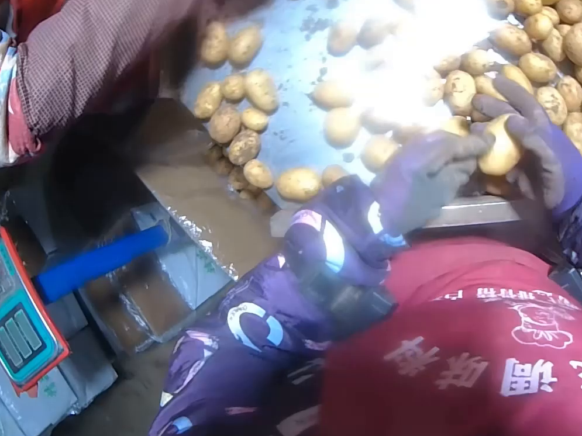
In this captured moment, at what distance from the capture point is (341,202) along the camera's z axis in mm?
334

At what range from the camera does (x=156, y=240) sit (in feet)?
2.95

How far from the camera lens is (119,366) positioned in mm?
1235

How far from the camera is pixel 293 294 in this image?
31.0cm

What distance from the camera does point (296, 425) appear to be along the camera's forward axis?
16.1 cm

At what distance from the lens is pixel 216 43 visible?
0.44 meters

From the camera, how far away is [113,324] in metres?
1.22

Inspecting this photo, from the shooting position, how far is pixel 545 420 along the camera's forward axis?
3.99 inches

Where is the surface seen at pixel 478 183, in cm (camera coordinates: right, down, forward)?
(21.7, -3.9, 37.9)

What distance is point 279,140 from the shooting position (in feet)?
1.58
